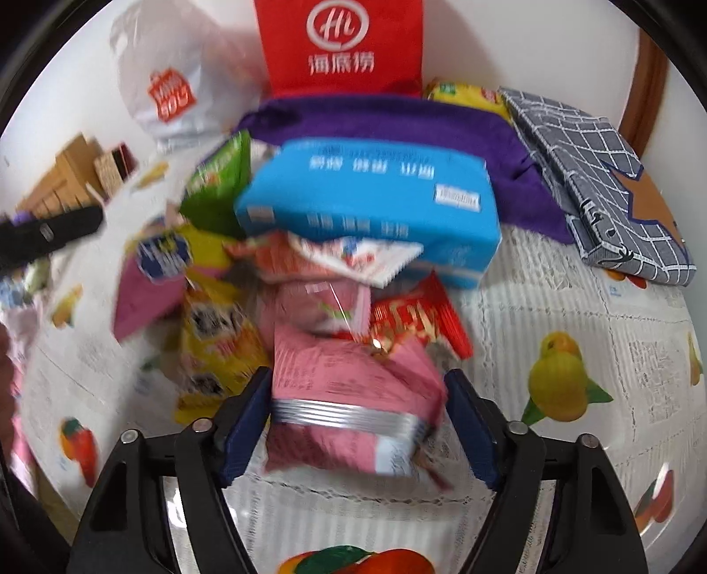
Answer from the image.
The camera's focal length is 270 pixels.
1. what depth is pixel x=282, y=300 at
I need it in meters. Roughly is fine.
0.15m
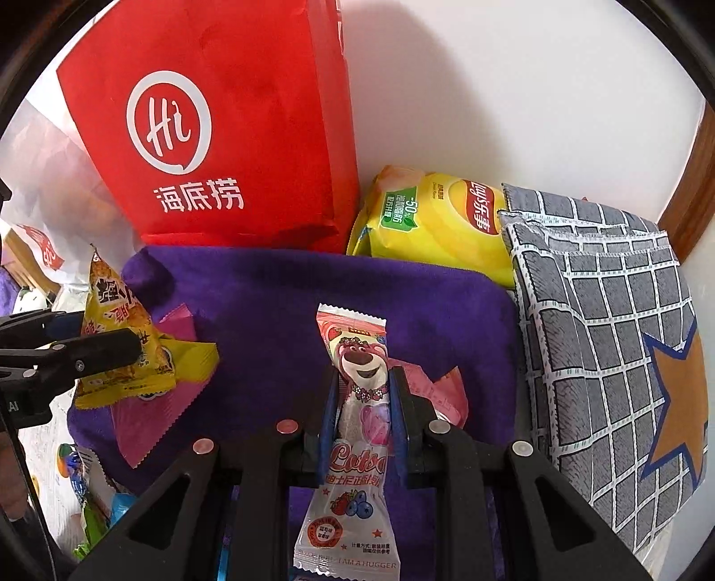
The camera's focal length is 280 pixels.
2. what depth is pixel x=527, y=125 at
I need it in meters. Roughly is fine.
0.19m
